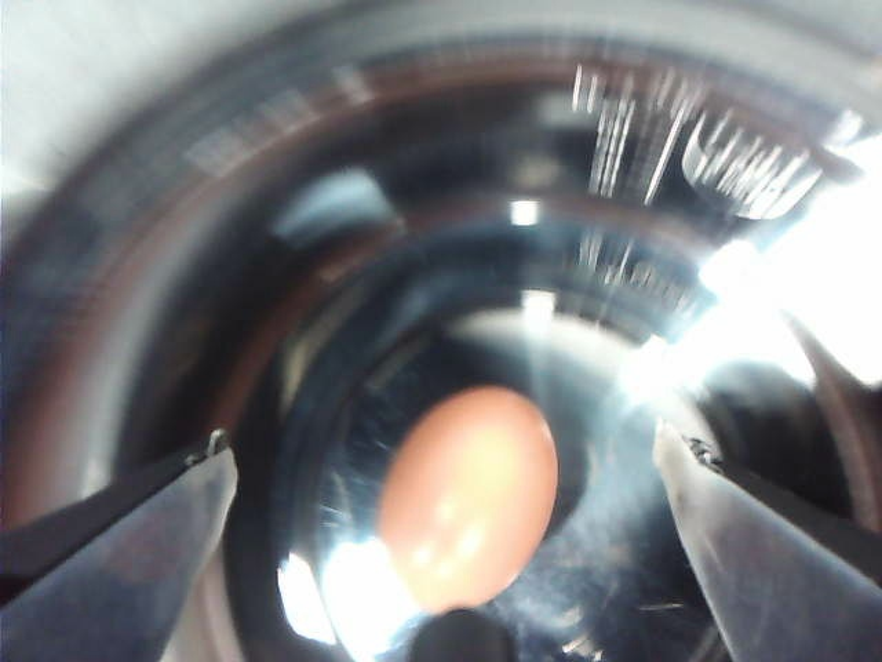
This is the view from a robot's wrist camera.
Input: Compute the up-down displacement of the egg at (469, 497) from the gripper's pointing axis in the gripper's own frame.
Output: Down 0.8 inches
Input: By how much should the gripper move forward to bring its tips level with the egg at (469, 497)?
Output: 0.4 inches
